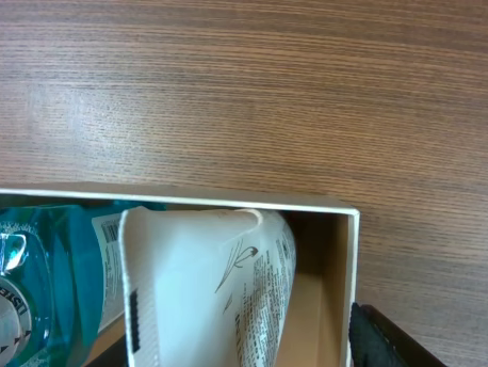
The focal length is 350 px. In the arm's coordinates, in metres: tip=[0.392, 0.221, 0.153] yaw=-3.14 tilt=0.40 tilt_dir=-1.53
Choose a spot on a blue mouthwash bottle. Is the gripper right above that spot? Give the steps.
Blue mouthwash bottle: at (48, 250)
Going straight down, the gripper lands at: (278, 233)
Offset right in the picture ≈ -0.087 m
Offset up in the picture ≈ 0.011 m, ignoring height (the point only appears below the landing spot because of the viewpoint)
Picture right, in the arm's axes = (cos(yaw), sin(yaw)) = (cos(-3.14), sin(-3.14)) = (-1.000, -0.002)
Picture up, in the arm's axes = (-sin(yaw), cos(yaw)) = (0.002, -1.000)
Move = offset right × picture right + offset up × picture up = -0.087 × (-1.000, -0.002) + 0.011 × (0.002, -1.000) = (0.087, -0.011) m
Goal = tip + move = (0.392, 0.221) + (0.087, -0.011) = (0.479, 0.210) m
Length of the move = √(0.087² + (-0.011)²) = 0.088 m
Lined up (within 0.02 m)? 0.088 ≥ 0.02, so no
